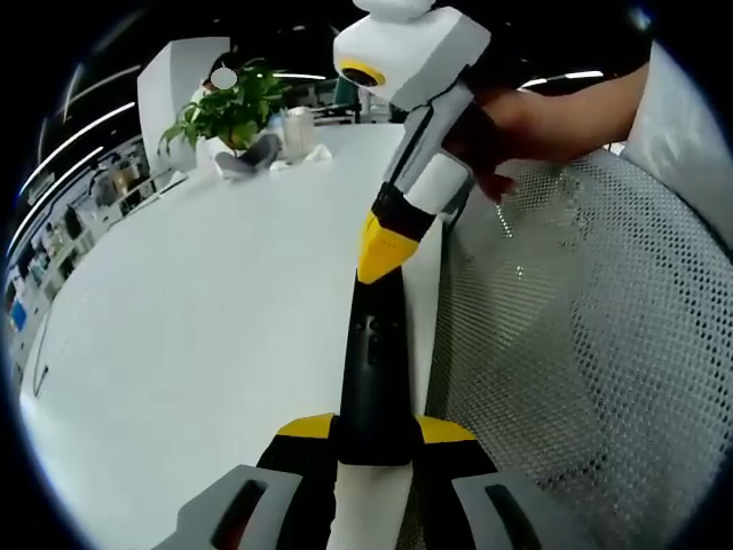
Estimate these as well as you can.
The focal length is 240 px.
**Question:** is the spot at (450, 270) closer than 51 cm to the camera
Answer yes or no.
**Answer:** yes

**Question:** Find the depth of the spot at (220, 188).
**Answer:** approximately 43 cm

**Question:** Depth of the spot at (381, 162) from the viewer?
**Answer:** approximately 48 cm

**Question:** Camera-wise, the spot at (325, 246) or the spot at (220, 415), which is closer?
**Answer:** the spot at (220, 415)

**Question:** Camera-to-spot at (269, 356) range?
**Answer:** approximately 15 cm

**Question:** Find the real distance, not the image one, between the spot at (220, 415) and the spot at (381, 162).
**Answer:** approximately 53 cm

